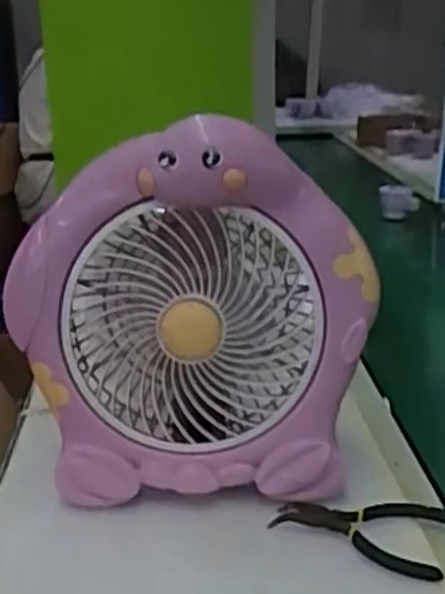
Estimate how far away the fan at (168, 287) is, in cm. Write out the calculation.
Edges: (197, 113), (195, 492)
True size ≈ 28.3 cm
Size in pixels = sqrt((197 - 195)^2 + (492 - 113)^2) = 379 px
Focal length ≈ 840 px
Depth = focal length * true size / size in pixels = 840 * 28.3 / 379 = 62.7 cm
